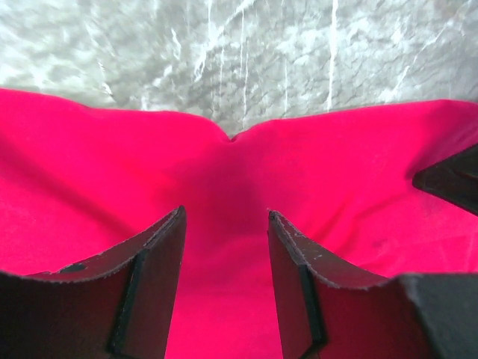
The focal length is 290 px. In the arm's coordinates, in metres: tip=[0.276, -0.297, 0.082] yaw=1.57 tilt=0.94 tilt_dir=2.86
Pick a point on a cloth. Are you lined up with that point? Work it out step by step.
Cloth: pixel (90, 176)
Spot straight below the gripper: (200, 206)
Offset right in the image: about -0.070 m
Offset up in the image: about 0.020 m
Image right, in the arm's axes = (cos(yaw), sin(yaw)) = (cos(1.57), sin(1.57)) = (0.001, 1.000)
Image up, in the arm's axes = (-sin(yaw), cos(yaw)) = (-1.000, 0.001)
Move = offset right * image right + offset up * image up = -0.070 * (0.001, 1.000) + 0.020 * (-1.000, 0.001) = (-0.020, -0.070) m
Target = tip + move = (0.276, -0.297) + (-0.020, -0.070) = (0.256, -0.367) m
Distance to move = sqrt((-0.020)^2 + (-0.070)^2) = 0.073 m
Lined up (within 0.02 m)? 0.073 >= 0.02, so no
